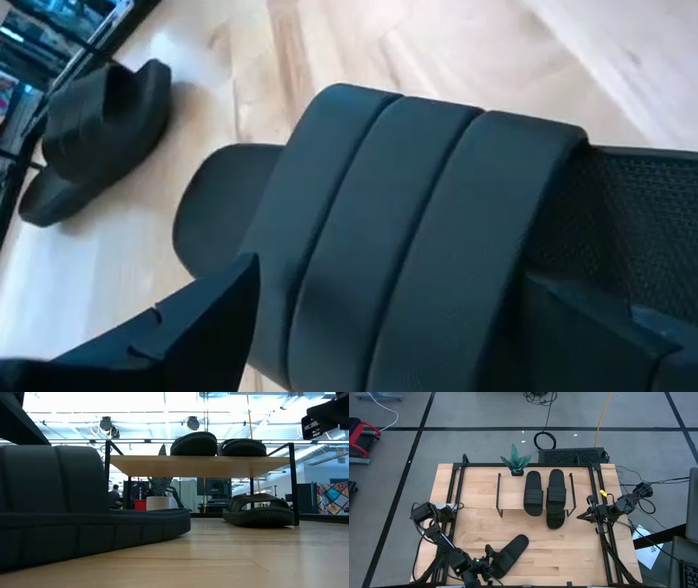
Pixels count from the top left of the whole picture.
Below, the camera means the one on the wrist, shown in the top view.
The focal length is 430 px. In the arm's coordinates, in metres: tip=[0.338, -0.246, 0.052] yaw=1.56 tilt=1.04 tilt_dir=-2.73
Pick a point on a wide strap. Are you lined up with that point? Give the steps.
Wide strap: pixel (418, 212)
Spot straight below the gripper: (369, 264)
Error right in the image ≈ 0.016 m
Error up in the image ≈ 0.009 m
Image right, in the arm's axes = (cos(yaw), sin(yaw)) = (cos(1.56), sin(1.56)) = (0.011, 1.000)
Image up, in the arm's axes = (-sin(yaw), cos(yaw)) = (-1.000, 0.011)
Move = error right × image right + error up × image up = 0.016 × (0.011, 1.000) + 0.009 × (-1.000, 0.011) = (-0.009, 0.016) m
Goal = tip + move = (0.338, -0.246) + (-0.009, 0.016) = (0.329, -0.230) m
Length of the move = √((-0.009)² + 0.016²) = 0.018 m
Lined up (within 0.02 m)? 0.018 < 0.02, so yes
